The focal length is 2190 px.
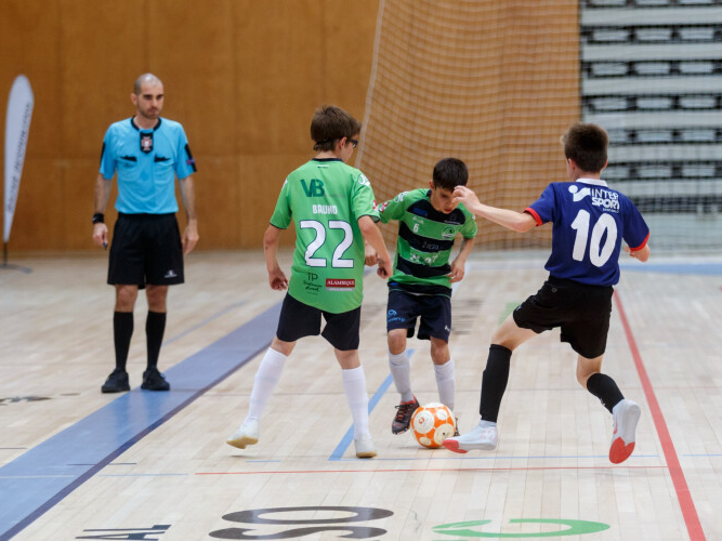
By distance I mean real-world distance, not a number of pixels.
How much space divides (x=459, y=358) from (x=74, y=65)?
17586mm

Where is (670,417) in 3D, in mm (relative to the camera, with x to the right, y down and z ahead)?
(1474, 699, 10429)

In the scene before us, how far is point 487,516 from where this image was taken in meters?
7.27

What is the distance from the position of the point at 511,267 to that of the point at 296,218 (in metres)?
17.2

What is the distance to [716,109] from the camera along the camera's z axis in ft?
104

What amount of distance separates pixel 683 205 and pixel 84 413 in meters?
21.3

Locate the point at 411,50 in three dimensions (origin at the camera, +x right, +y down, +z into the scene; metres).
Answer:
(0.71, -3.10, 30.79)

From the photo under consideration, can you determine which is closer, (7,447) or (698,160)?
(7,447)

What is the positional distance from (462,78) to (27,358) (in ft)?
55.0

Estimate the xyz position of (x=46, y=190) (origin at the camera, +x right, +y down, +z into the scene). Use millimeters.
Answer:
(-4455, -1125, 31026)

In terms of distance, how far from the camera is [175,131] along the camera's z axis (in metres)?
12.5

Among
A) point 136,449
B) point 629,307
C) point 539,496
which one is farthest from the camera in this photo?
point 629,307

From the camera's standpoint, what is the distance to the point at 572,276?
8.23 metres

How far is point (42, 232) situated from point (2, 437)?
2117cm

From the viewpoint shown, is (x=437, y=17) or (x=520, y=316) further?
(x=437, y=17)

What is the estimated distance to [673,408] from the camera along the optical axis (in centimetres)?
1084

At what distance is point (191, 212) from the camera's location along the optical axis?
41.1 feet

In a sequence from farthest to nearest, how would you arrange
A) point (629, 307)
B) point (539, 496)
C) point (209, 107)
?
1. point (209, 107)
2. point (629, 307)
3. point (539, 496)

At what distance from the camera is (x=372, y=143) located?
100 ft

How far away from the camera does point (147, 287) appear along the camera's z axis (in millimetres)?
12351

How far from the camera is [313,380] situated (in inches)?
508

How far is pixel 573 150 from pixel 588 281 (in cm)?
53

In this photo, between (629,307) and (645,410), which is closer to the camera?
(645,410)
